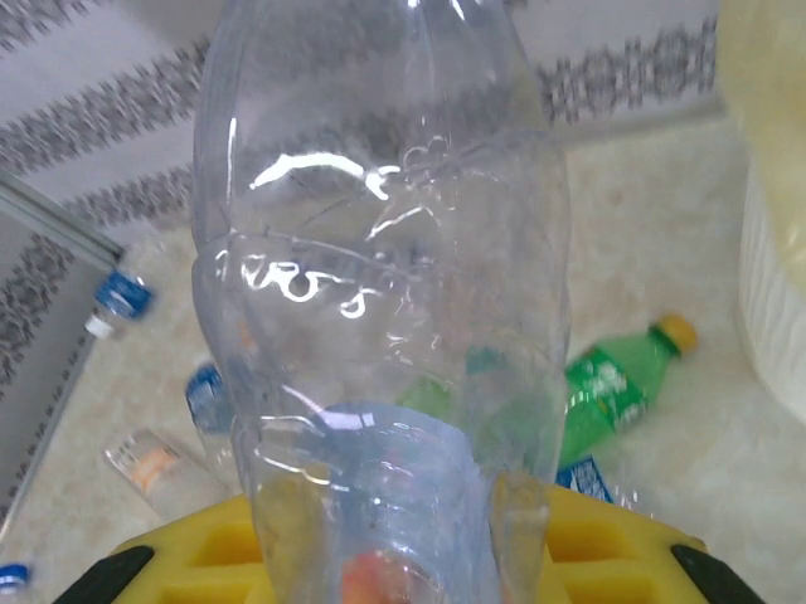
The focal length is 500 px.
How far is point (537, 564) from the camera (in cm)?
6.1
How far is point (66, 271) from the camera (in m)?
0.810
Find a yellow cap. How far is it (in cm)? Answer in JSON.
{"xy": [675, 327], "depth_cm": 36.4}
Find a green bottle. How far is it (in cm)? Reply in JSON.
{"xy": [613, 380], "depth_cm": 34.9}
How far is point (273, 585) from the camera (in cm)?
5.7
